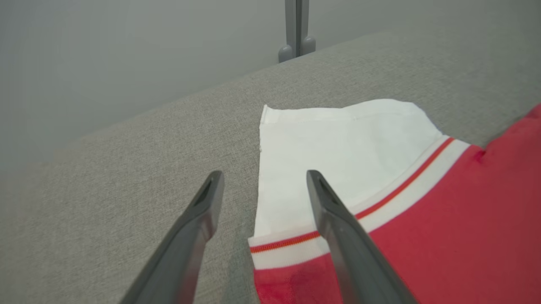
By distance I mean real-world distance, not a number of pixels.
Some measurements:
**Question:** distance pixel (354, 91) and pixel (303, 260)
Tell me briefly.
**Answer:** Close to 16.8 cm.

**Question:** Depth check: which is nearer the camera, pixel (347, 122) or the plain grey wall near (127, 63)? Tell me briefly. If it isn't there, say "n/a".
**Answer:** Pixel (347, 122) is the nearer one.

